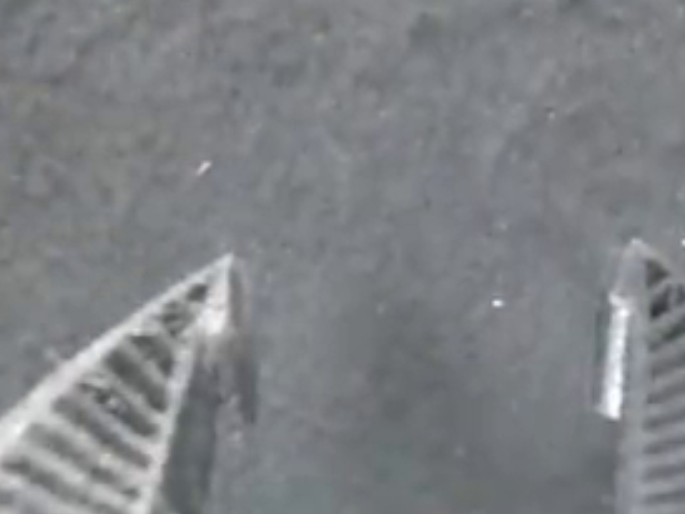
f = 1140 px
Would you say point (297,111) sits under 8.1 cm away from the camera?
no
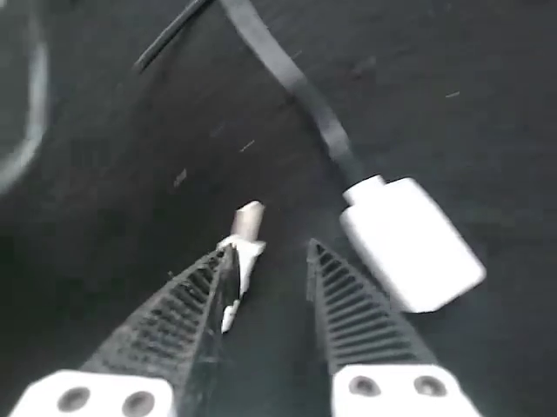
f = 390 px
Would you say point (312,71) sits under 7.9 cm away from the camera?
no
